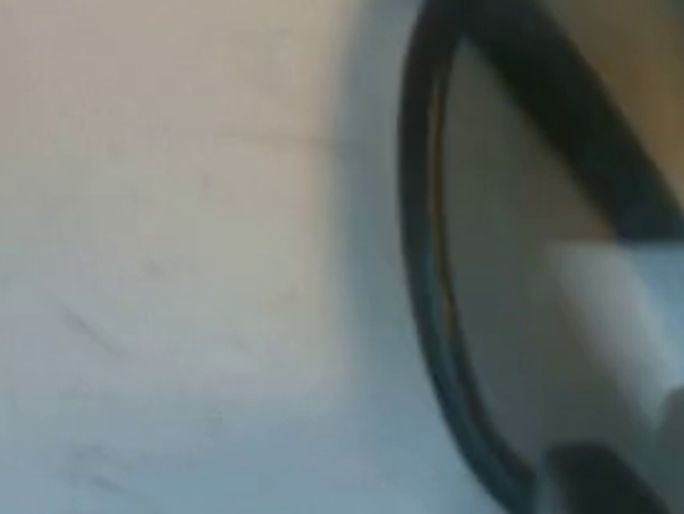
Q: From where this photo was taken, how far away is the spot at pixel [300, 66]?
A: 5.8 in
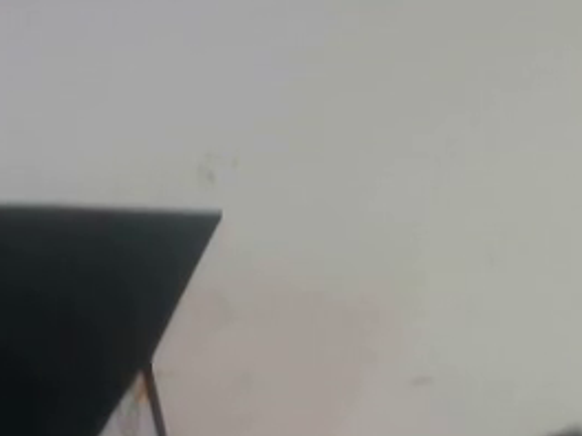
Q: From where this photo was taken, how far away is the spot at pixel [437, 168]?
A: 19.5 in
